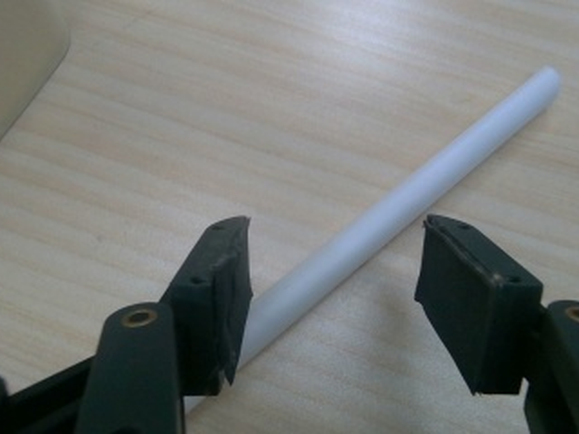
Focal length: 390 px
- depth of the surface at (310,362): 11.3 cm
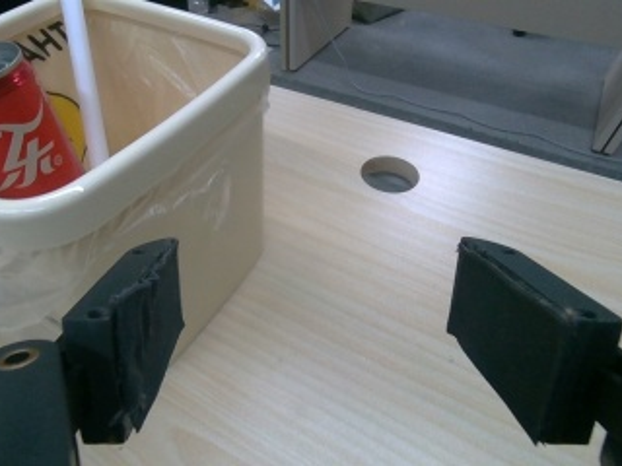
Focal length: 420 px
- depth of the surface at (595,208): 35.5 cm
